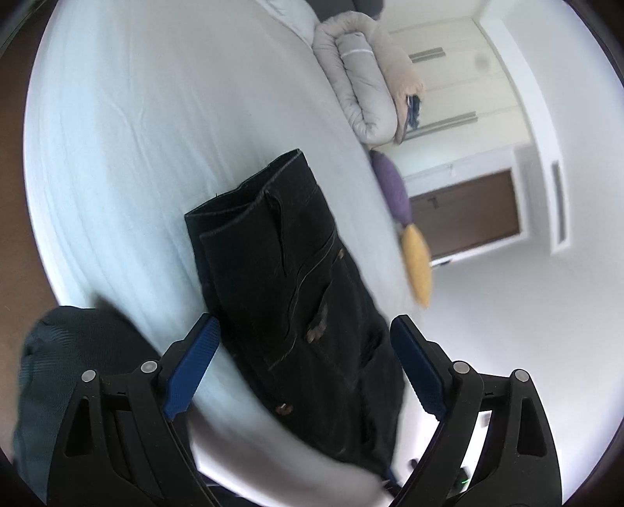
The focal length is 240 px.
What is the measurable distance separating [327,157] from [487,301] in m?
2.574

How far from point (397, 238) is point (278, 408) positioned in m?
1.240

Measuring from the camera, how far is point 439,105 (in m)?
2.193

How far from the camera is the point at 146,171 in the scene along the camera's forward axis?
14.4 centimetres

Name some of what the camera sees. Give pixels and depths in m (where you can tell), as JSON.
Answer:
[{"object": "white bed", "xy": [136, 136], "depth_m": 0.137}, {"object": "dark garment", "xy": [70, 370]}, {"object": "purple cushion", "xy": [391, 185], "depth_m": 1.271}, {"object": "yellow cushion", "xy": [417, 265], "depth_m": 1.258}, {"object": "rolled beige duvet", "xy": [362, 78], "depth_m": 0.953}]

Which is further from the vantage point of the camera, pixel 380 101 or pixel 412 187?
pixel 412 187

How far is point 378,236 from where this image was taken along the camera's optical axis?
816 millimetres

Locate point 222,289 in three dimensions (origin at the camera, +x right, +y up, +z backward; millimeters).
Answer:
(-57, -25, -161)

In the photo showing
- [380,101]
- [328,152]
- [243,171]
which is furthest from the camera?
[380,101]

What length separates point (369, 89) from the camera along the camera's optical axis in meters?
0.963

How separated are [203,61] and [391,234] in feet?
3.548

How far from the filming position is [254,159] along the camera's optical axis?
0.274 meters

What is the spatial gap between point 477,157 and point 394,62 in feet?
8.701

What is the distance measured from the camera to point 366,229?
69.1 cm

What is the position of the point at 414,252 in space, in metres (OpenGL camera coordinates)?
(0.626, 0.005, -1.257)

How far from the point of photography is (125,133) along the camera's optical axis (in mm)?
128

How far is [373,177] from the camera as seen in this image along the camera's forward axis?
1136mm

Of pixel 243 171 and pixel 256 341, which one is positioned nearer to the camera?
pixel 256 341
